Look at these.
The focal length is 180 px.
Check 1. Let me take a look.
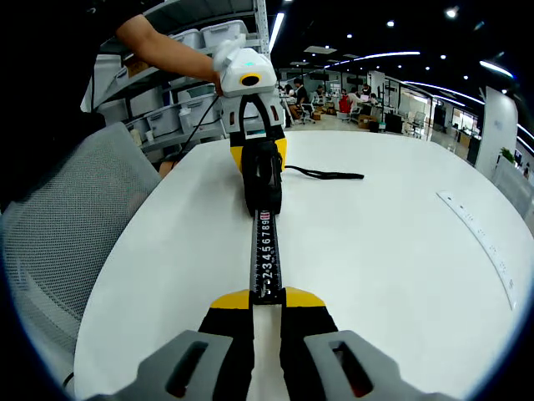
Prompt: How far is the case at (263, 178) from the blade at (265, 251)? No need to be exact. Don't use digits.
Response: Three inches.

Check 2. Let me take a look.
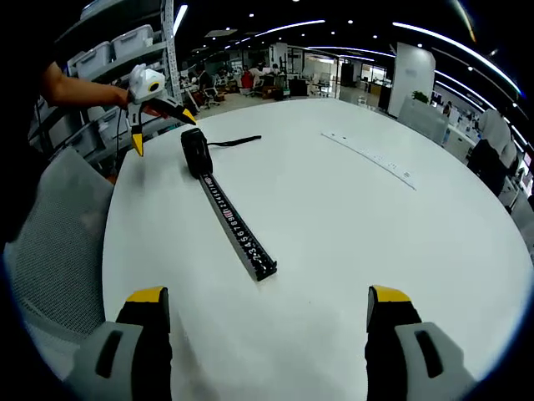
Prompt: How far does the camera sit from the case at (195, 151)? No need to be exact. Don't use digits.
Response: Eleven inches.

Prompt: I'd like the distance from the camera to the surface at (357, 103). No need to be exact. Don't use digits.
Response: One hundred sixty-five inches.

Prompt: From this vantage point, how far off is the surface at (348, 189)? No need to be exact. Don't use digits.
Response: Eleven inches.

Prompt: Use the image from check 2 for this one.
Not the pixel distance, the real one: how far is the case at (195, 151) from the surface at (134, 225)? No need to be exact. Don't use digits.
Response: Seven inches.

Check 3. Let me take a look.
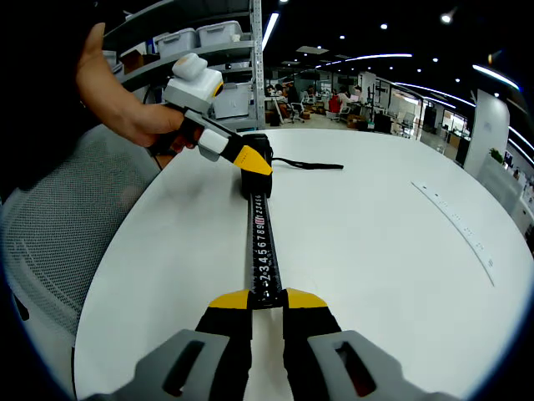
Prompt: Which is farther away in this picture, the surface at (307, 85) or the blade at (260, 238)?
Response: The surface at (307, 85).

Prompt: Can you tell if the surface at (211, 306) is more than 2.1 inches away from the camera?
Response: Yes.

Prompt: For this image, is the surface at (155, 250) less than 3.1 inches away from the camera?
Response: No.

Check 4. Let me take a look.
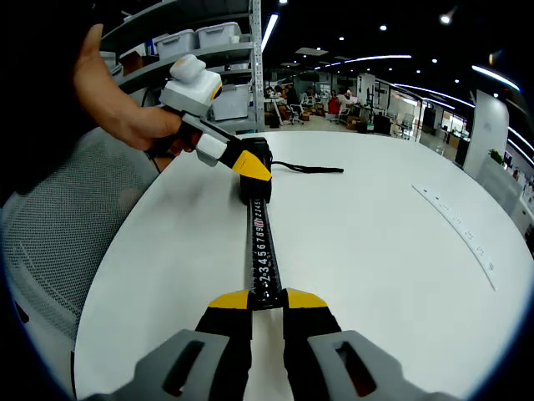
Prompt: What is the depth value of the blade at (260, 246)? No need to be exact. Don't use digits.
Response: Six inches.

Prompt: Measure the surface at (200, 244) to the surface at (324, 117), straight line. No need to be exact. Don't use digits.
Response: Two hundred thirty-eight inches.

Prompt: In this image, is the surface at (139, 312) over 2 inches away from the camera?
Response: Yes.

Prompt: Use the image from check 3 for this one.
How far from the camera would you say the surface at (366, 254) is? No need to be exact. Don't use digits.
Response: Seven inches.

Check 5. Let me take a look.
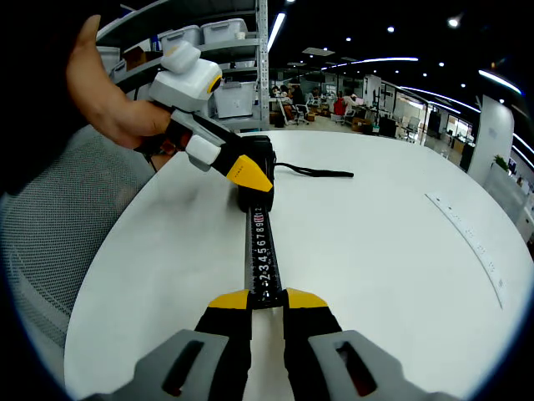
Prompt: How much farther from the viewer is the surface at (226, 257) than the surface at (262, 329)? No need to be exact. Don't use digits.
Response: Two inches.

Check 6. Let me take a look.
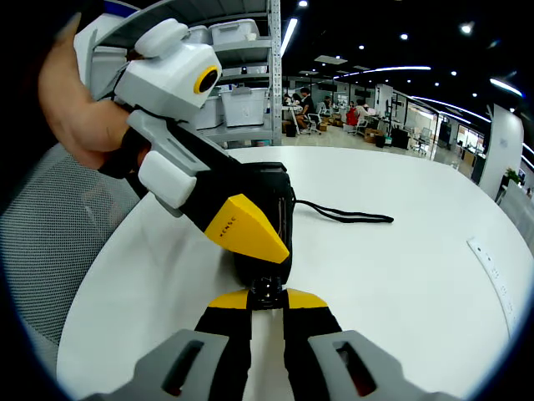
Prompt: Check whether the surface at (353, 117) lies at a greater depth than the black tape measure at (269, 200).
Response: Yes.

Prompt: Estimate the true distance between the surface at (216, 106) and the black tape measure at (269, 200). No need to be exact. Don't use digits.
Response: Forty-eight inches.

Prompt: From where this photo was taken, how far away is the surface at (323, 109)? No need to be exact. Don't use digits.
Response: Two hundred inches.

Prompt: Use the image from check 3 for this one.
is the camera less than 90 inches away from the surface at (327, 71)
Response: No.

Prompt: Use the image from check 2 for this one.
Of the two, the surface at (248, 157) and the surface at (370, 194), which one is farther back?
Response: The surface at (248, 157).

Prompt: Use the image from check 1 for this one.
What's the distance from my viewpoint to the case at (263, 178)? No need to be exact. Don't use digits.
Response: Eight inches.

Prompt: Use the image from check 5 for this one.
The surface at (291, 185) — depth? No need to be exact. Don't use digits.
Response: Eleven inches.

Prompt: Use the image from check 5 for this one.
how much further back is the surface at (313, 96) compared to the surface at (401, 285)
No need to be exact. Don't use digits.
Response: One hundred ninety-five inches.

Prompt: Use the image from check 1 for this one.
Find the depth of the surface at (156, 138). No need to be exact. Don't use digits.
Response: Forty-six inches.

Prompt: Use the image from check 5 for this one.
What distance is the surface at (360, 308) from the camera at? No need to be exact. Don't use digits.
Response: Five inches.

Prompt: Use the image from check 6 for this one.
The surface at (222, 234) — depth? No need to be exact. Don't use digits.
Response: Three inches.

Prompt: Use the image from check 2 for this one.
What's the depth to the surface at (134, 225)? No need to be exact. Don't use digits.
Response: Nine inches.

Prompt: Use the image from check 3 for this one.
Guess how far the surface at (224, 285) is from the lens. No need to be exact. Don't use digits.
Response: Six inches.

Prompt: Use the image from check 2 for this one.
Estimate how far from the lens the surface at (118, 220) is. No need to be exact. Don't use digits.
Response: Ten inches.

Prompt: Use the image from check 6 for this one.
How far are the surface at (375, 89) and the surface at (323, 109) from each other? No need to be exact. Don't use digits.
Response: Eighty-seven inches.

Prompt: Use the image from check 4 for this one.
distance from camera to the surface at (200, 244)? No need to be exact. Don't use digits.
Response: Eight inches.

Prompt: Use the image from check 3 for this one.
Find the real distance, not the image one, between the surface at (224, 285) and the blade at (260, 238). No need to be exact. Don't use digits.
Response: Two inches.

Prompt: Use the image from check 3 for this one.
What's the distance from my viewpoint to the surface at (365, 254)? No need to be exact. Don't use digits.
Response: Seven inches.

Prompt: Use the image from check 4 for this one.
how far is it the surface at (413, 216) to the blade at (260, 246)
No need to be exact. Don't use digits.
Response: Ten inches.

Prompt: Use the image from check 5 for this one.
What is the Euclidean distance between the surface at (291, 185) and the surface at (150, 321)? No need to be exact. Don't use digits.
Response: Ten inches.

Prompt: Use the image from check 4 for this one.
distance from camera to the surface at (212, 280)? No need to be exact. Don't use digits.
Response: Six inches.

